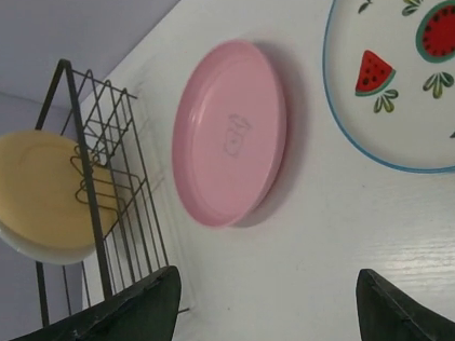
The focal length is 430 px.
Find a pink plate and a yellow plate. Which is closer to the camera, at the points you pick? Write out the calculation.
Pink plate: pixel (228, 134), depth: about 47.5 cm
Yellow plate: pixel (27, 177), depth: about 57.3 cm
Comparison: 47.5 < 57.3
Answer: pink plate
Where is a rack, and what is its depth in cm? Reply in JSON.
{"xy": [130, 251], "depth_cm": 67.0}
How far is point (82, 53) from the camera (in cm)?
70.3
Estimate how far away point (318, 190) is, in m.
0.38
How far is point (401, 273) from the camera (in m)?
0.31
